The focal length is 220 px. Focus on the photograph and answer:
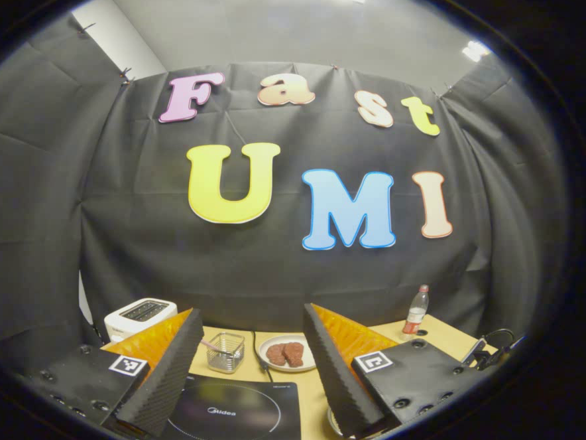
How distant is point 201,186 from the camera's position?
0.73 m

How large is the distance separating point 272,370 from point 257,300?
1.025ft

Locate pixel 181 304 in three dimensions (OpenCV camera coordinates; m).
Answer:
(-0.410, 0.380, 0.671)

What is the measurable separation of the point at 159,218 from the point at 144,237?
10.8 centimetres

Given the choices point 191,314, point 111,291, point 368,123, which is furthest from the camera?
point 368,123

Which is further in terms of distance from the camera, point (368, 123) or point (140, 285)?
point (368, 123)

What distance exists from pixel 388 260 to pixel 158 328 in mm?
837

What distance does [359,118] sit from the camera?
2.841 ft

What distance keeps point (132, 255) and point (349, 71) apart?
1.56 meters

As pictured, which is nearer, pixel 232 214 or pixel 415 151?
pixel 232 214

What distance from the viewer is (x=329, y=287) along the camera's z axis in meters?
0.75

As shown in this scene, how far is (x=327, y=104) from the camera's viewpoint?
2.814 ft

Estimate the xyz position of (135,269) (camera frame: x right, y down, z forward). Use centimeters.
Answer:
(-60.9, 23.0, 64.7)

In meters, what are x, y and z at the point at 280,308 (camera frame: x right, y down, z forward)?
(-0.033, 0.373, 0.724)

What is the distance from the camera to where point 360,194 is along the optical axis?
80.9cm

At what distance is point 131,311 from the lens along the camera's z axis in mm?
394

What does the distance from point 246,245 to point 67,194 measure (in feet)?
2.66

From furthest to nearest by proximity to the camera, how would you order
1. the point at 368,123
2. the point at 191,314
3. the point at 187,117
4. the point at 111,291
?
1. the point at 368,123
2. the point at 187,117
3. the point at 111,291
4. the point at 191,314

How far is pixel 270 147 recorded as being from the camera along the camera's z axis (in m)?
0.78

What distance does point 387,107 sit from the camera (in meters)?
0.91

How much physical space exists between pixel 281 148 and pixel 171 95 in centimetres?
69.9

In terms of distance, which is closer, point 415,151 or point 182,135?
point 182,135

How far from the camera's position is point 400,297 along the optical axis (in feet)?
2.50
